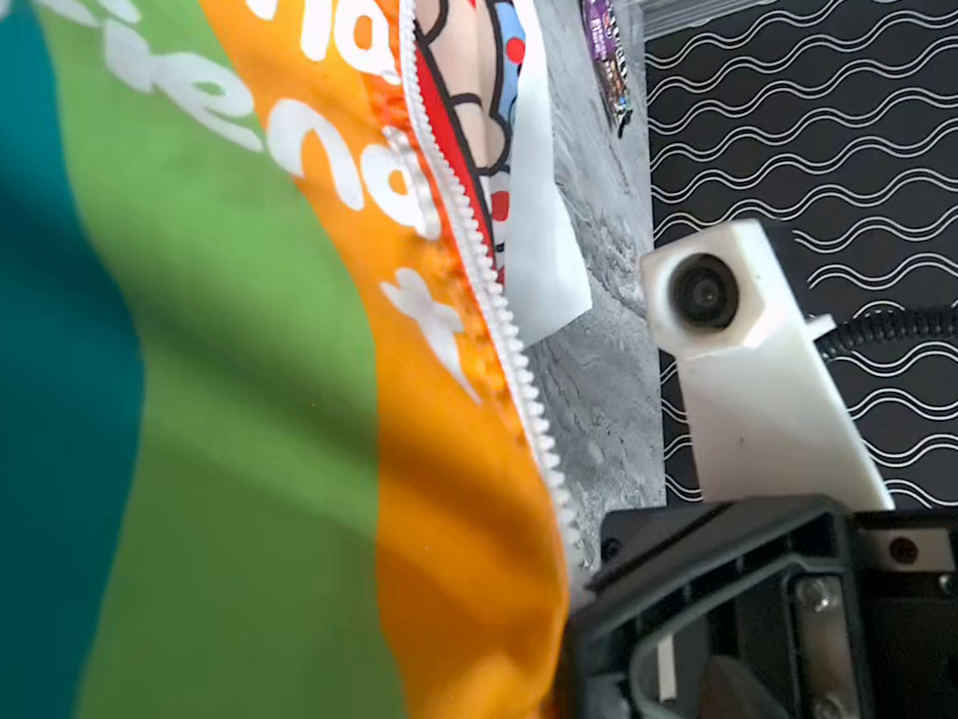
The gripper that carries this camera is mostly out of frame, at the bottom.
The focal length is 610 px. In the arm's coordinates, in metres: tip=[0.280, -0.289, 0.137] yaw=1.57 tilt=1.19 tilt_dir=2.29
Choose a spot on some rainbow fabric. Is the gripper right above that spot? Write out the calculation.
Rainbow fabric: at (76, 46)
Spot straight below the gripper: (507, 685)
Offset right in the picture ≈ -0.046 m
Offset up in the picture ≈ 0.091 m
Picture right, in the arm's axes = (cos(yaw), sin(yaw)) = (cos(1.57), sin(1.57)) = (0.001, 1.000)
Picture up, in the arm's axes = (-sin(yaw), cos(yaw)) = (-1.000, 0.001)
Move = offset right × picture right + offset up × picture up = -0.046 × (0.001, 1.000) + 0.091 × (-1.000, 0.001) = (-0.091, -0.046) m
Target = tip + move = (0.280, -0.289) + (-0.091, -0.046) = (0.189, -0.335) m
Distance to move = √((-0.091)² + (-0.046)²) = 0.102 m
Lined up (within 0.02 m)? 0.102 ≥ 0.02, so no
